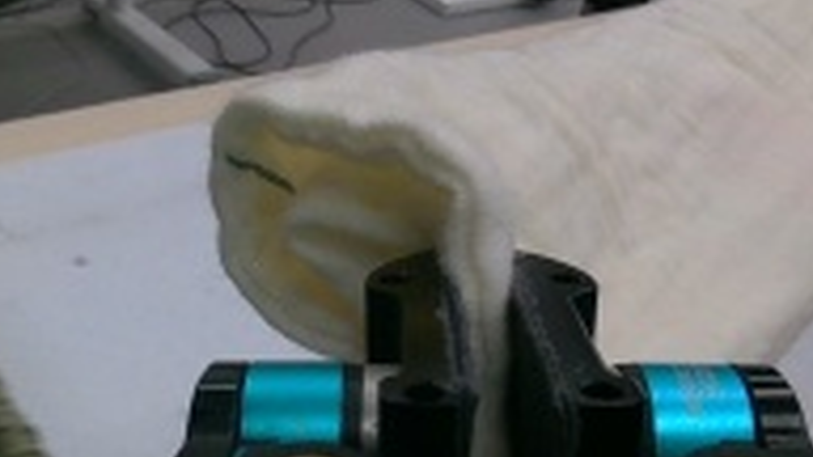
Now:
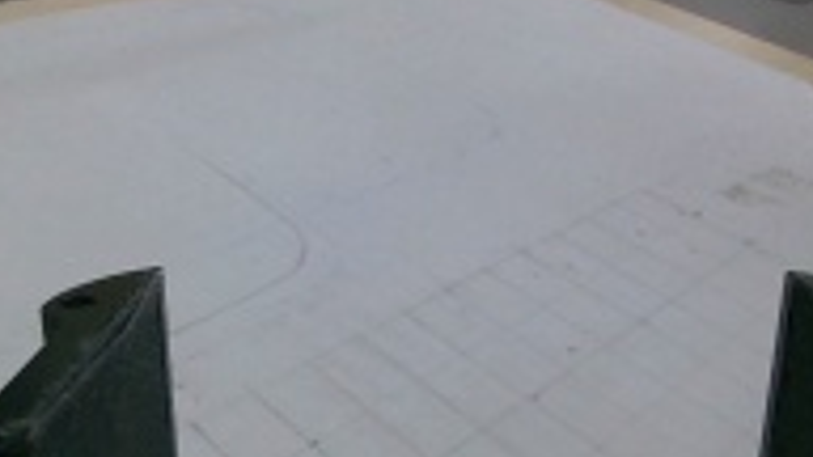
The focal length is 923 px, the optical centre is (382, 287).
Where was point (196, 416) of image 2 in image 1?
hidden
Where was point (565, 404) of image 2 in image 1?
hidden
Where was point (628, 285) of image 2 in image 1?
out of view
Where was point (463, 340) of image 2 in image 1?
hidden
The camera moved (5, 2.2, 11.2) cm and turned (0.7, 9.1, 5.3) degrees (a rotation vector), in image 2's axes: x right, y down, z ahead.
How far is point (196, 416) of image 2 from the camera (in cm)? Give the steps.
In image 1: hidden, so can't triangulate
Depth ≈ 23.6 cm
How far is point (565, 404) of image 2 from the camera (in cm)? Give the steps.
In image 1: hidden, so can't triangulate
Depth ≈ 25.7 cm
